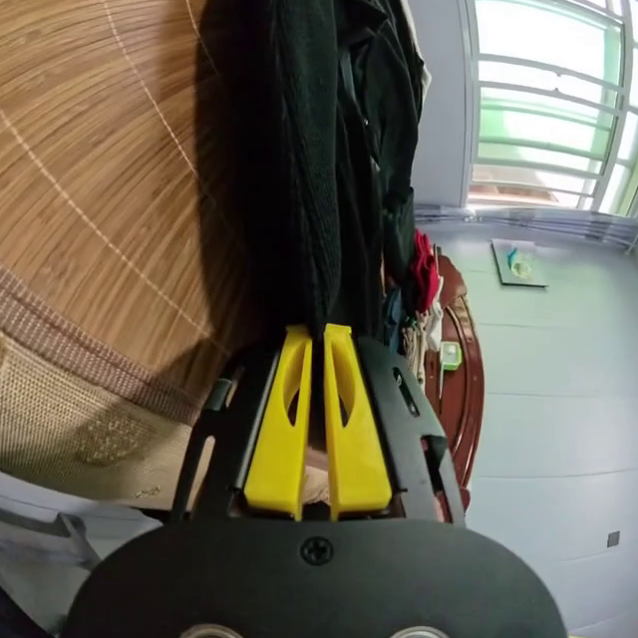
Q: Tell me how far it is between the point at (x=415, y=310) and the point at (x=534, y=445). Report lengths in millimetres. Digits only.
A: 1710
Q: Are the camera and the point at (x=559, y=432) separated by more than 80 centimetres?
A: yes
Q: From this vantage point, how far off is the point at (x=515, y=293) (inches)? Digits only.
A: 115
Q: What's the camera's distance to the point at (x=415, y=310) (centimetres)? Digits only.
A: 192
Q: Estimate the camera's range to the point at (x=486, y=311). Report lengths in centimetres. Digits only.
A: 292
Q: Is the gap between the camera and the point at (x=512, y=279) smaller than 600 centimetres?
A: yes
